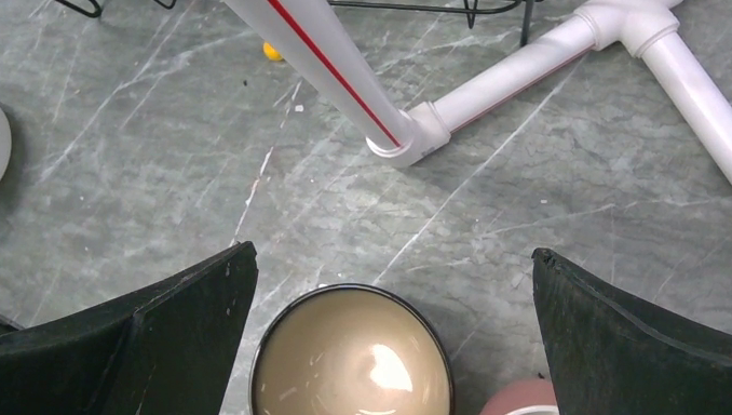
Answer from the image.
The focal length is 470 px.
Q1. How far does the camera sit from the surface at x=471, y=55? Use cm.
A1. Its depth is about 34.7 cm.

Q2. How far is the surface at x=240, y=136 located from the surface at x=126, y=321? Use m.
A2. Roughly 0.317 m.

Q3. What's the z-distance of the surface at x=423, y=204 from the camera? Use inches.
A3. 13.5 in.

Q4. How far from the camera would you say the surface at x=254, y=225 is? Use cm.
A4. It's 37.8 cm away.

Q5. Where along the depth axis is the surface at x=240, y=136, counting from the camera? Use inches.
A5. The camera is 15.4 in from the surface at x=240, y=136.

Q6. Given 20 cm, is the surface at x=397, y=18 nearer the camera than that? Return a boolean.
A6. false

